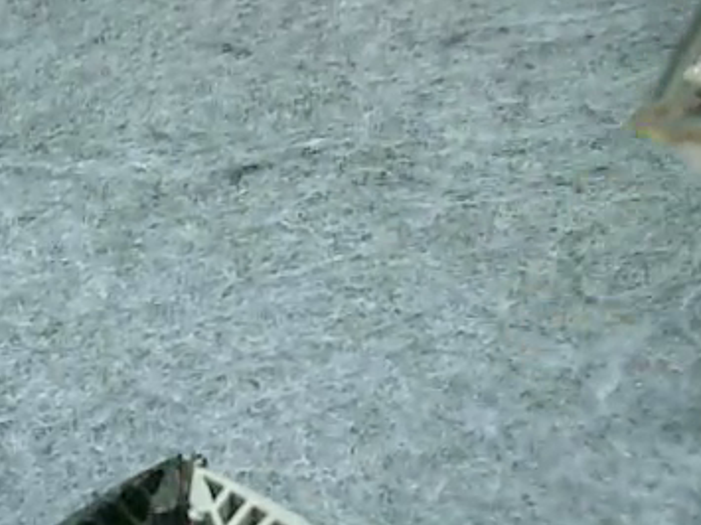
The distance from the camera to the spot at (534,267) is 19cm.
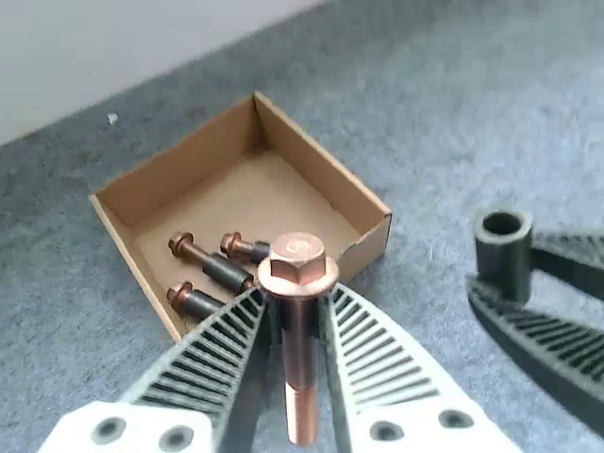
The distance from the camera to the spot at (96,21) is 37cm.
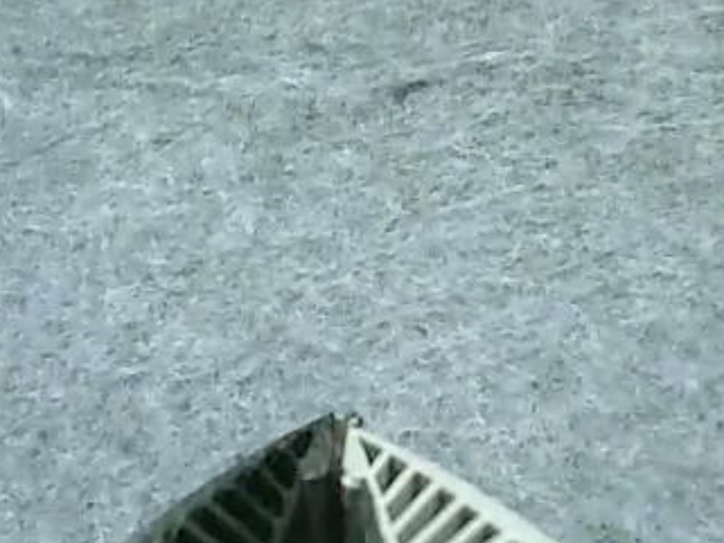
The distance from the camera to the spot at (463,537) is 10cm.
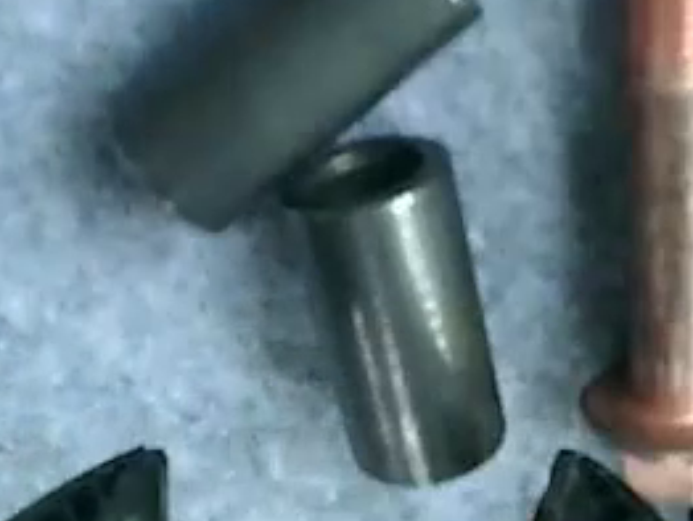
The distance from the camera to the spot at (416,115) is 13cm.
